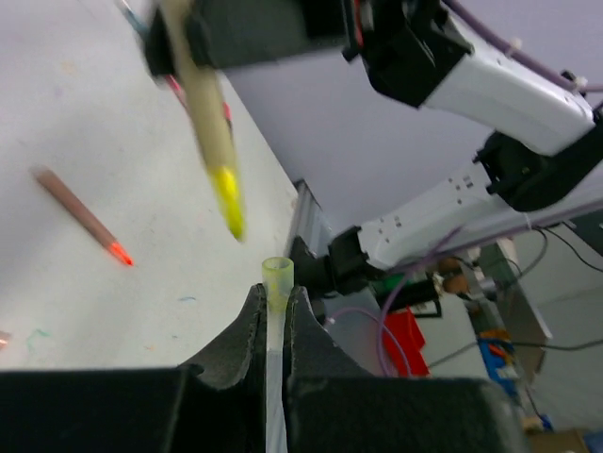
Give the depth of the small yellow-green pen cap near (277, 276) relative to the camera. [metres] 0.135 m
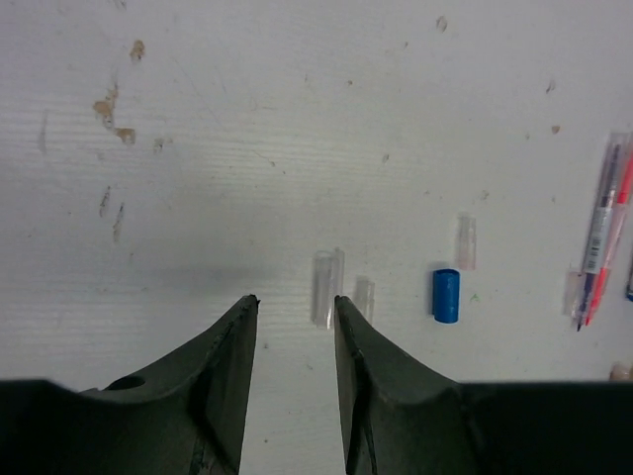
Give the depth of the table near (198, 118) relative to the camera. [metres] 0.185 m
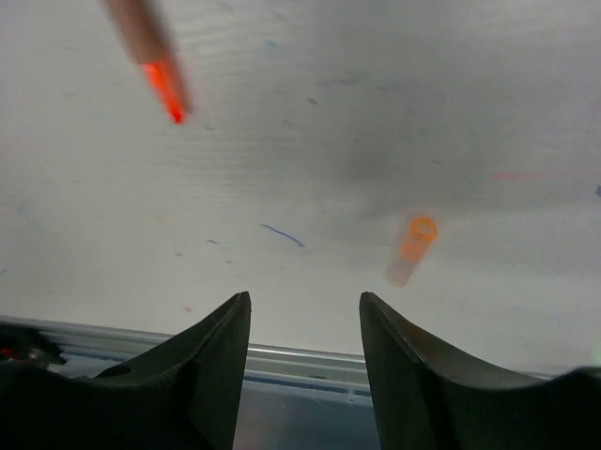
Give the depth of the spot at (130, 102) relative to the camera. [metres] 0.147 m
